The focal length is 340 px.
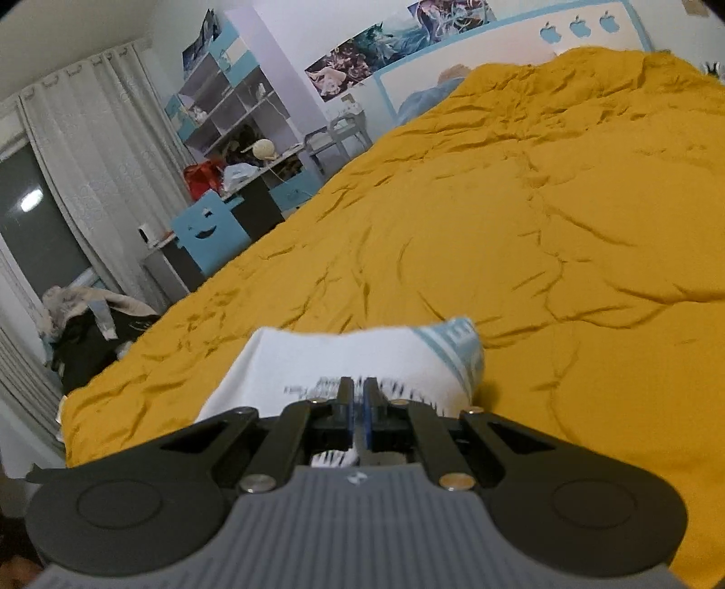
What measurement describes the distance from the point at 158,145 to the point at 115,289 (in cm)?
124.4

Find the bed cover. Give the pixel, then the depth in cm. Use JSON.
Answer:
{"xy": [544, 227], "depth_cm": 35.8}

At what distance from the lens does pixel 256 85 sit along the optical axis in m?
1.828

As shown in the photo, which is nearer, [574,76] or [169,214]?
[574,76]

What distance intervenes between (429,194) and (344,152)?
1.334 metres

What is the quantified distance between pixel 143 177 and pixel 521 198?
275.1 cm

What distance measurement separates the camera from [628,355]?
0.174m

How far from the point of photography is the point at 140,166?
7.017 ft

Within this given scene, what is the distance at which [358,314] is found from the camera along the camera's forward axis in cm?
40.6

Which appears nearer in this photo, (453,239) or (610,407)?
(610,407)

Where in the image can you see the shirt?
[345, 354]

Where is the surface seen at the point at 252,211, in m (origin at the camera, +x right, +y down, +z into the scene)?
(-0.739, -0.619, 2.171)

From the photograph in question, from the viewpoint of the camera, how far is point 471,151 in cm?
82.3

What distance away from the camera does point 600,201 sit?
13.07 inches

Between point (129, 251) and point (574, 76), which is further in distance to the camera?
point (129, 251)

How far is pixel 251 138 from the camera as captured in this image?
234.3 cm

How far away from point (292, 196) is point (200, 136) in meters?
1.183

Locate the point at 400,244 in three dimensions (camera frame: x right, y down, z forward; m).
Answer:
(0.060, -0.089, 0.511)

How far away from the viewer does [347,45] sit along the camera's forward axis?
5.259 feet
